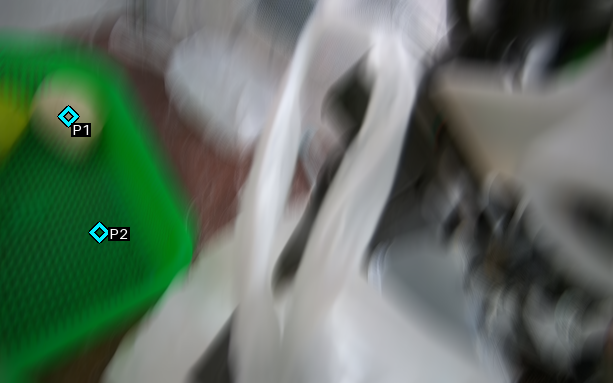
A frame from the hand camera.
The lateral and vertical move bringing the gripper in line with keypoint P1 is 0.34 meters to the left and 0.04 meters up.
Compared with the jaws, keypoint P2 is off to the left.
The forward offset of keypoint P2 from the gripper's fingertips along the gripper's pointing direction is 0.18 meters.
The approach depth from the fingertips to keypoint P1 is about 0.25 meters.
